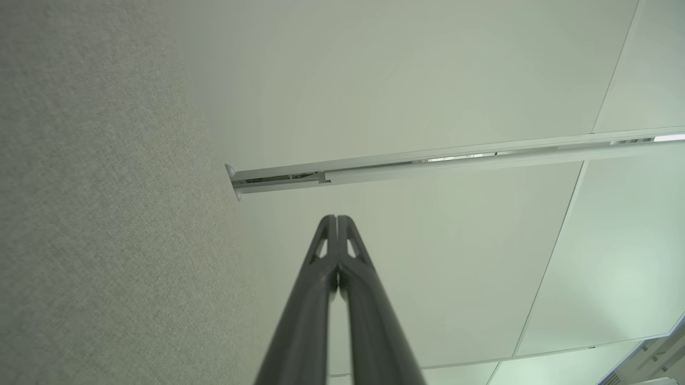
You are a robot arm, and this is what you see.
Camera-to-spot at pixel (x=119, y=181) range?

~18.2 cm

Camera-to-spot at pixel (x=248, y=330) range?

~37.0 cm

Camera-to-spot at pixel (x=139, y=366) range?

~17.6 cm

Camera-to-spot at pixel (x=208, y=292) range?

~27.8 cm

